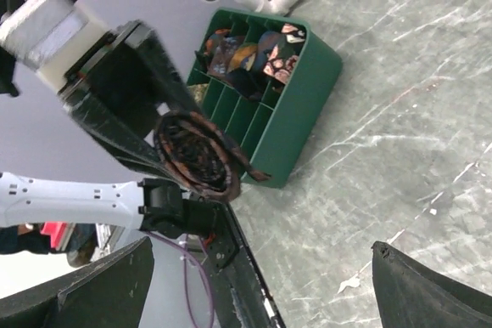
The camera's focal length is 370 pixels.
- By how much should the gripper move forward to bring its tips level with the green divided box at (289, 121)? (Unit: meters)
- about 0.331 m
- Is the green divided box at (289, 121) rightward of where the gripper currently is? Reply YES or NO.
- YES
